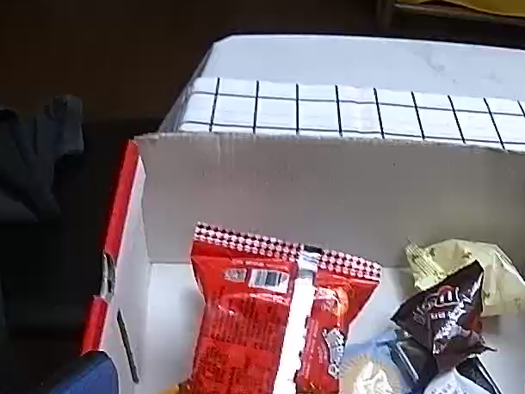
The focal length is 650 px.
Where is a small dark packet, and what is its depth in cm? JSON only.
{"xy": [442, 319], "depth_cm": 35.6}
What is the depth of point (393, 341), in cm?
38.1
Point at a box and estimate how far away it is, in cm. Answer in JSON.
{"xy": [347, 194], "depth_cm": 41.2}
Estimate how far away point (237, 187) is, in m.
0.40
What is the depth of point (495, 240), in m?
0.44
